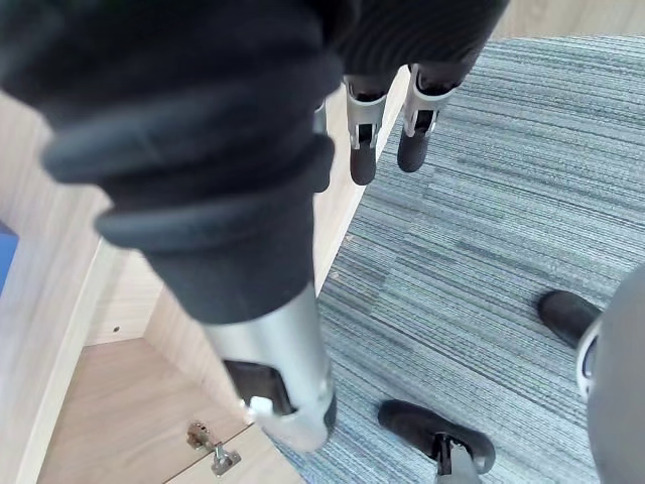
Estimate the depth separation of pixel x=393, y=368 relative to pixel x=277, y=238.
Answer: approx. 52.5 cm
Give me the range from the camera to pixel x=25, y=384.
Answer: approx. 26.0 cm
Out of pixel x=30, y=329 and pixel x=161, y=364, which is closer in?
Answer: pixel x=30, y=329
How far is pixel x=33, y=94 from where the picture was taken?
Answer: approx. 4.1 cm
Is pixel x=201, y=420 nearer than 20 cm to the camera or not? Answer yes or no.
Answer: no
